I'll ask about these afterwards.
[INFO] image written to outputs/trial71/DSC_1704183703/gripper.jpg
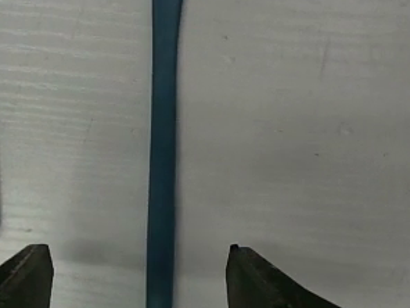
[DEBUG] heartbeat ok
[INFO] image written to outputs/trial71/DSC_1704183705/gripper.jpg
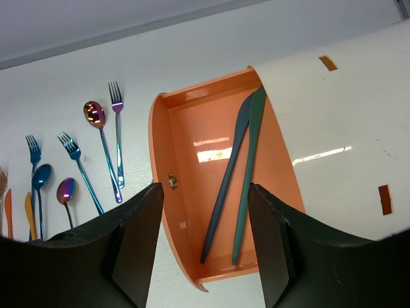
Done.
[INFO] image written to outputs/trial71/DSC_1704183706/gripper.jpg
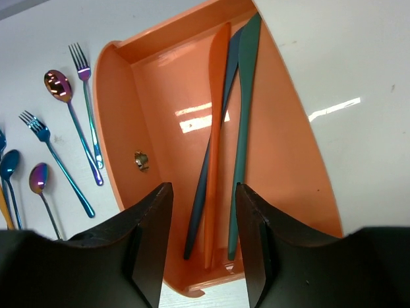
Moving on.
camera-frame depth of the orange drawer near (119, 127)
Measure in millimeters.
166 millimetres
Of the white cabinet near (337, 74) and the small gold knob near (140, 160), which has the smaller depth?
The white cabinet
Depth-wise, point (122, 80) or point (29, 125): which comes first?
Point (122, 80)
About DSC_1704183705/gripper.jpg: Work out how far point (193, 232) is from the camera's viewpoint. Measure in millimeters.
260 millimetres
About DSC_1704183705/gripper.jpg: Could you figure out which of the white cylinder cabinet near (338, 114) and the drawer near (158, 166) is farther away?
The drawer
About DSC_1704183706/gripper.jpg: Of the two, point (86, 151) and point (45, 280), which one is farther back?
Point (86, 151)
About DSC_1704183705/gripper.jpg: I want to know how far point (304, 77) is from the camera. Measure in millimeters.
207 millimetres
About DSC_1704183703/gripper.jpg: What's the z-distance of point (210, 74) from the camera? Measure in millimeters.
154 millimetres
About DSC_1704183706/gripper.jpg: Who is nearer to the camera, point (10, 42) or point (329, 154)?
Point (329, 154)
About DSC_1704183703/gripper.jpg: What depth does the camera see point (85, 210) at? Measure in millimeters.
161 millimetres
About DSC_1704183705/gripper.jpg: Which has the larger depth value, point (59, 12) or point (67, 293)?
Point (59, 12)
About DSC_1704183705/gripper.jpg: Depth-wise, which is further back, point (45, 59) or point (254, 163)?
Point (45, 59)
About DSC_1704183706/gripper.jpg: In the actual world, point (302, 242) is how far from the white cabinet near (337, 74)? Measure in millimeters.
84 millimetres
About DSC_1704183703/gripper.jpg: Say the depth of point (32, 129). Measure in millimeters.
154 millimetres
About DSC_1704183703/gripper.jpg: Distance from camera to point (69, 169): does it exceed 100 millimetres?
Yep
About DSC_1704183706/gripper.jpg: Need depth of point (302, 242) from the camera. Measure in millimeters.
64 millimetres
